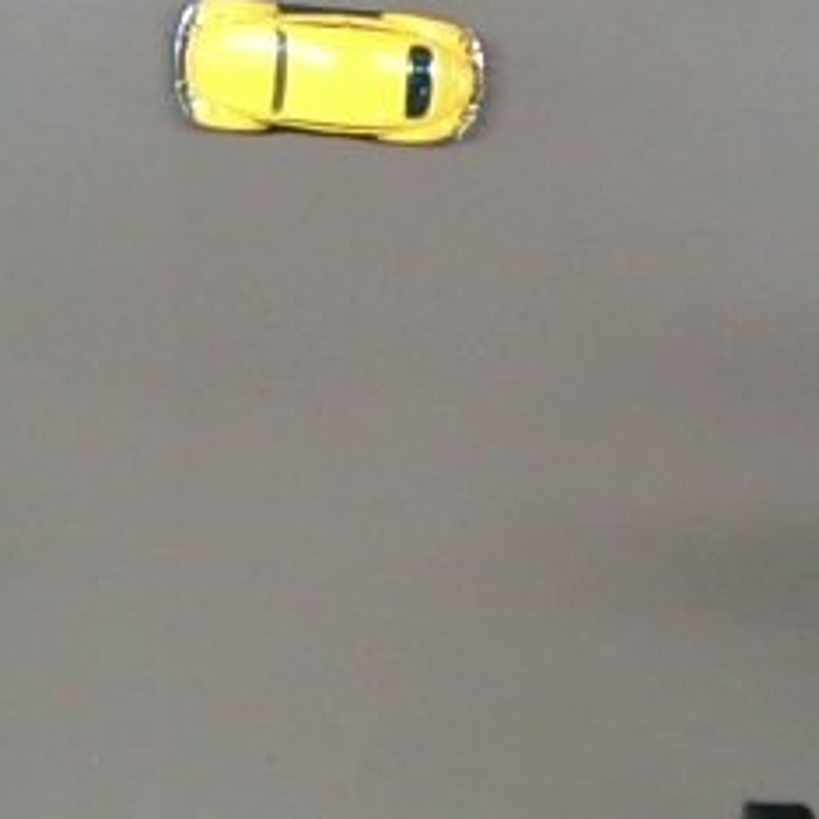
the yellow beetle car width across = 4cm
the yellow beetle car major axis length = 11cm
